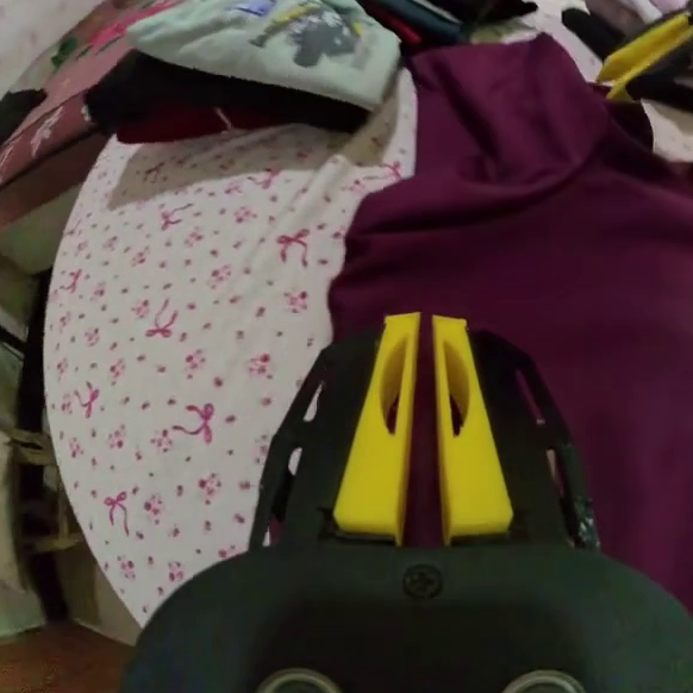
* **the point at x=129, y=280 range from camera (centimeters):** 27.3
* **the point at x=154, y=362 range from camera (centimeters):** 24.3
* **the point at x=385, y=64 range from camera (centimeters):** 22.8
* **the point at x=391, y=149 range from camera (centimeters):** 27.2
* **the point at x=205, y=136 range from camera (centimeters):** 31.7
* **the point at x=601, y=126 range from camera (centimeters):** 18.3
